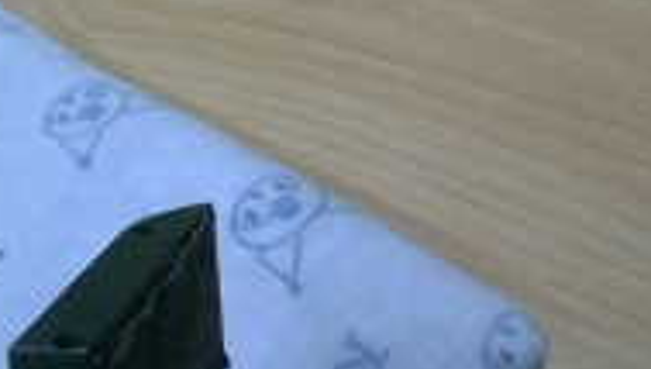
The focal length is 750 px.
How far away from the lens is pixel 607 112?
186mm

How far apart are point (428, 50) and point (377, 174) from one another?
45 mm

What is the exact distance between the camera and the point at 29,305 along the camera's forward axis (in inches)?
6.12

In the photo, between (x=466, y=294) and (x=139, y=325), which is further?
(x=466, y=294)

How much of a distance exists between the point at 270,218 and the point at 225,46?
0.291 feet

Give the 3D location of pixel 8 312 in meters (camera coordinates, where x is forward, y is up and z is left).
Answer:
(0.155, -0.026, 0.062)

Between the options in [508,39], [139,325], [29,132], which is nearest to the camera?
[139,325]

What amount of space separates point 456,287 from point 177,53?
0.127m

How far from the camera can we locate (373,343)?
131mm

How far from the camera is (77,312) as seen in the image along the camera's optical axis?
0.241 feet

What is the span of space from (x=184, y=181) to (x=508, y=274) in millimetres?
74

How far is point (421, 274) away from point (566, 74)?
87 millimetres

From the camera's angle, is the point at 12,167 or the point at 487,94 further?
the point at 487,94

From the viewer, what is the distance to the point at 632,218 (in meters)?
0.167

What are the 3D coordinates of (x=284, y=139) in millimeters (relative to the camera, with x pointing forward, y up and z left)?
(200, 12, 10)

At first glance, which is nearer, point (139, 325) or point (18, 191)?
point (139, 325)

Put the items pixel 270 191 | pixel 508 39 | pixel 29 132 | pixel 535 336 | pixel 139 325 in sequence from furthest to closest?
pixel 508 39
pixel 29 132
pixel 270 191
pixel 535 336
pixel 139 325

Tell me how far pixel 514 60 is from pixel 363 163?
0.052 meters

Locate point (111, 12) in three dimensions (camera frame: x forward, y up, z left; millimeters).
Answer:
(245, 54, 66)

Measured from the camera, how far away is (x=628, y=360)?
14.9cm

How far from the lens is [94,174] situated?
0.170m

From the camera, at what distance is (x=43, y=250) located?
0.532 ft

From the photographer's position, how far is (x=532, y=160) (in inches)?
7.18
